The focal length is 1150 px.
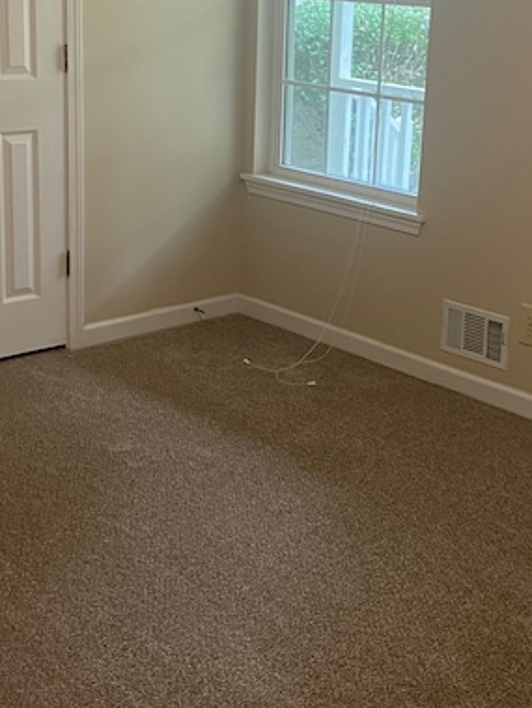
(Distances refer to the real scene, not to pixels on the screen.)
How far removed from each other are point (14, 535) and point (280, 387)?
4.10 ft

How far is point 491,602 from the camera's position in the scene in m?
2.75

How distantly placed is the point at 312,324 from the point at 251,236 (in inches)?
19.2

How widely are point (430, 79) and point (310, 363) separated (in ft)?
3.70

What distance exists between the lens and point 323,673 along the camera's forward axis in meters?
2.49

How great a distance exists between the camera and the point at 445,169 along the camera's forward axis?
3856 mm

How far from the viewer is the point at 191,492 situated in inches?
129

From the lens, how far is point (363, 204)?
4163 millimetres

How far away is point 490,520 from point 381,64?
1783 mm

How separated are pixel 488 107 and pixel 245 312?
5.01ft

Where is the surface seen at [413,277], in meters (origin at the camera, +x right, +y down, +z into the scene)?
(0.53, -0.27, 4.07)

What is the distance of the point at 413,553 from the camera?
9.70 feet

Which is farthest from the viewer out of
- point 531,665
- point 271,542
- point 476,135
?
point 476,135

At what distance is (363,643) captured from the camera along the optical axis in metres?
2.59

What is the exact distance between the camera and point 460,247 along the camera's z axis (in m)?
3.88

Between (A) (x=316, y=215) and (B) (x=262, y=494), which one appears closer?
(B) (x=262, y=494)

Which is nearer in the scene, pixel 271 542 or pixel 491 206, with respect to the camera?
pixel 271 542

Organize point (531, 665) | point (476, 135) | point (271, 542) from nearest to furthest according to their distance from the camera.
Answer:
point (531, 665) → point (271, 542) → point (476, 135)

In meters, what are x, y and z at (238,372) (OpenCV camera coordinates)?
(-0.10, 0.06, 4.14)

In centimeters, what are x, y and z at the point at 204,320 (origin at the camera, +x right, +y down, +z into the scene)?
(-25, -14, 470)

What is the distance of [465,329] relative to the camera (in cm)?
393

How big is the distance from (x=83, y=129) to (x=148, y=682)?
2264mm

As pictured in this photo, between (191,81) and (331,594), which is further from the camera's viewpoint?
(191,81)
